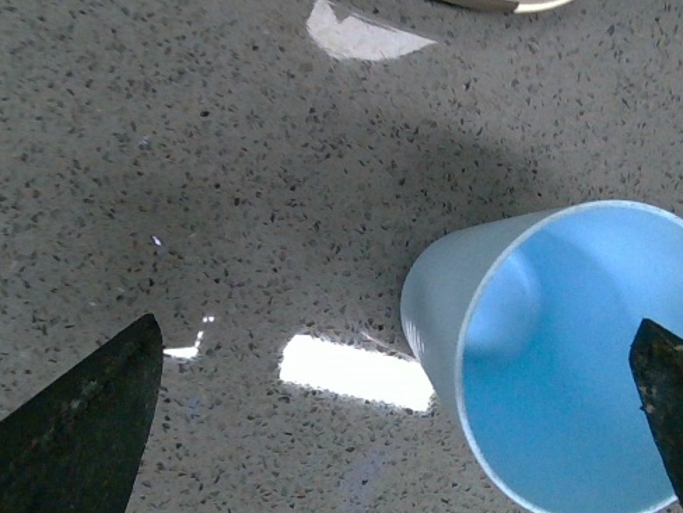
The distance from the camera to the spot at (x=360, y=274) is 20.5 cm.
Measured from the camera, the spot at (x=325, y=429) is 20.6 cm away.
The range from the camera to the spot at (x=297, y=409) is 20.3 cm.
